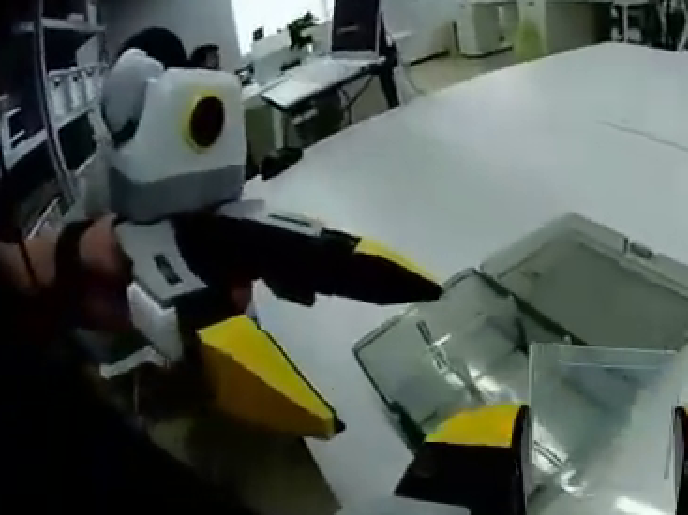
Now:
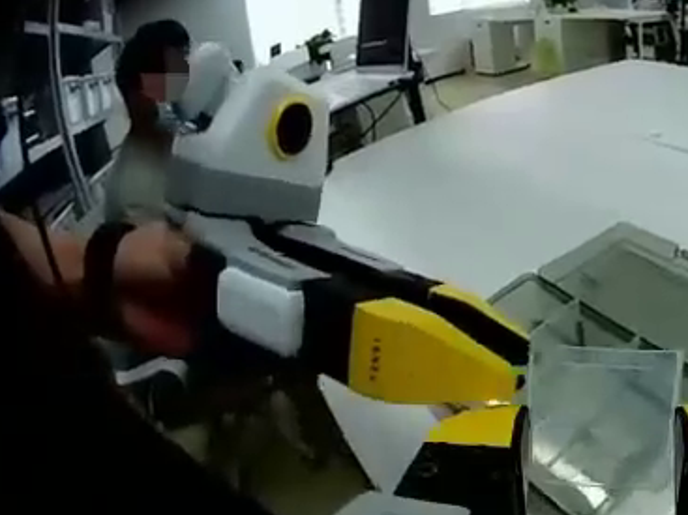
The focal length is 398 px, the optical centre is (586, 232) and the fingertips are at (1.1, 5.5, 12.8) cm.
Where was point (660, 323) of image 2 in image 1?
[603, 319]
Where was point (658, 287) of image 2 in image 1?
[606, 281]
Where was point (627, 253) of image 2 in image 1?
[576, 245]
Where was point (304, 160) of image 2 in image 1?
[219, 151]
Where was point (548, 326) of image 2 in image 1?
[488, 322]
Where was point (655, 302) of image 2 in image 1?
[600, 297]
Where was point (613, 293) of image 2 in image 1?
[557, 288]
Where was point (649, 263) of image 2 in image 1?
[598, 255]
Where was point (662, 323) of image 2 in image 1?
[605, 319]
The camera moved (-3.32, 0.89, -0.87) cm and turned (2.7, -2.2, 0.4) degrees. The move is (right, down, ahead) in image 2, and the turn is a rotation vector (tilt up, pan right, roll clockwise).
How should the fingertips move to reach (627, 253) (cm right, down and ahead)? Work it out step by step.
Match in image 1: (576, 245)
Lens distortion: small
With the camera's turn undone = (576, 245) rotated by (-2.7, 2.2, -0.4) degrees = (591, 264)
Shift in x = 591 - 627 = -36 px
Pixels from centre = 591 - 586 = 5 px
Depth = (focal length * move right - pixels from centre * move ahead) / shift = (398 * (-3.32) - 5 * (-0.87)) / (-36) = (-1321.36 - (-4.35)) / (-36) = -1317.01 / (-36) = 36.6 cm
Right of the camera = (x - centre x) * depth / focal length = (627 - 586) * 36.6 / 398 = 3.8 cm
Down from the camera = (y - centre y) * depth / focal length = (253 - 232) * 36.6 / 398 = 1.9 cm
Offset = (right, down, depth) - fingertips = (3.8, 1.9, 36.6) - (1.1, 5.5, 12.8) = (2.7, -3.6, 23.8) cm
Between the fingers? no
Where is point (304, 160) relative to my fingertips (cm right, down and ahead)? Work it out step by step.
Match in image 1: (219, 151)
Lens distortion: too large to triangulate
Depth by eye ≈ 13.9 cm
Right of the camera ≈ -12.3 cm
Down from the camera ≈ -3.2 cm
Offset = (right, down, depth) - fingertips = (-12.3, -3.2, 13.9) - (1.1, 5.5, 12.8) = (-13.4, -8.7, 1.1) cm
Between the fingers? no
